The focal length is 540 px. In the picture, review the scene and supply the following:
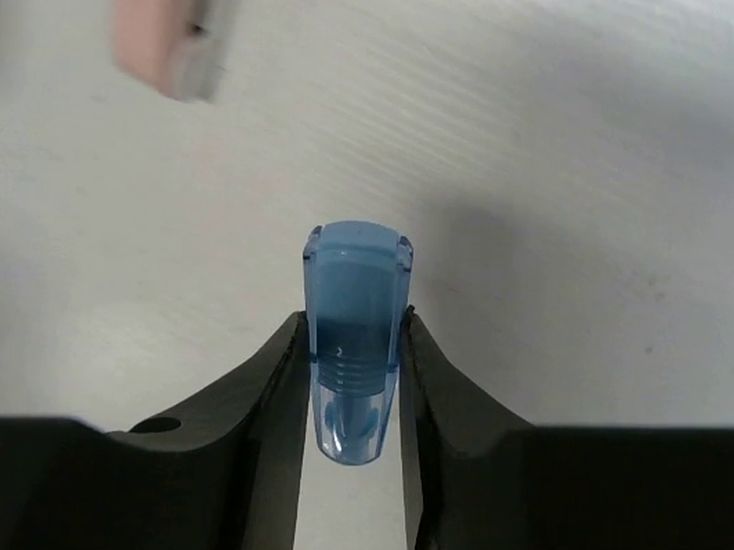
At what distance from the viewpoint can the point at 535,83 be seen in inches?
7.10

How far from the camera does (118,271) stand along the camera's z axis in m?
0.289

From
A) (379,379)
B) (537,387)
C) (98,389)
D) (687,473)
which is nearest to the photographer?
(687,473)

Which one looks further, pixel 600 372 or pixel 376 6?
pixel 600 372

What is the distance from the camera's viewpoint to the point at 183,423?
0.075 m

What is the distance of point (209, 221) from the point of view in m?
0.253

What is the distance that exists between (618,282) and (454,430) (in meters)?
0.152

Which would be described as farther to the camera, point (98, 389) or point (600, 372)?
point (98, 389)

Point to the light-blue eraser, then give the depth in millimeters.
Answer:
(353, 348), 141 millimeters

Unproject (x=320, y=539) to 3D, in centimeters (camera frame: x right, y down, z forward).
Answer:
(-2.8, 15.9, 32.6)

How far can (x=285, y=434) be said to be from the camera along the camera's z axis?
99 mm

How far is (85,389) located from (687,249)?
1.117 feet

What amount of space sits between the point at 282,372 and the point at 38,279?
0.276 m

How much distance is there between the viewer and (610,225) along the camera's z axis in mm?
191

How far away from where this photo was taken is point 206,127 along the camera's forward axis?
23.2 cm

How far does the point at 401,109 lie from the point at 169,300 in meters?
0.162

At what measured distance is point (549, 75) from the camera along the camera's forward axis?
17.8 cm

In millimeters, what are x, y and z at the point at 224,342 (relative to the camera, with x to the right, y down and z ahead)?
(-74, 35, 284)
